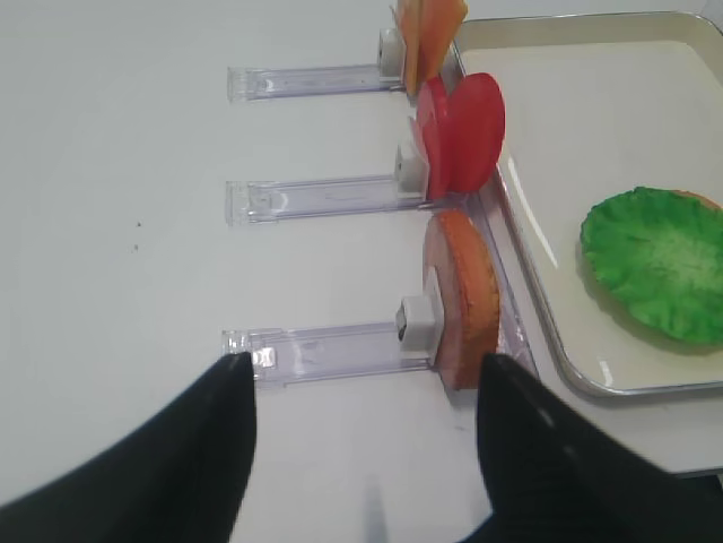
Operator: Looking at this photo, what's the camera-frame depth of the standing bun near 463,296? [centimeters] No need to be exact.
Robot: Close to 27 centimeters.
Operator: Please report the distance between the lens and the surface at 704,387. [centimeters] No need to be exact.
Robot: Approximately 32 centimeters.
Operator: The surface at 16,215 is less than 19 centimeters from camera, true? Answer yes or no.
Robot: no
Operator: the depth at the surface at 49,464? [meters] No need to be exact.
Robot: The camera is 0.32 meters from the surface at 49,464.
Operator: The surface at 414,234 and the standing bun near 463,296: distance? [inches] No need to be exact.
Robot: Close to 6 inches.
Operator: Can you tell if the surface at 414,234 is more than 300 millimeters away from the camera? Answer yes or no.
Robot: yes
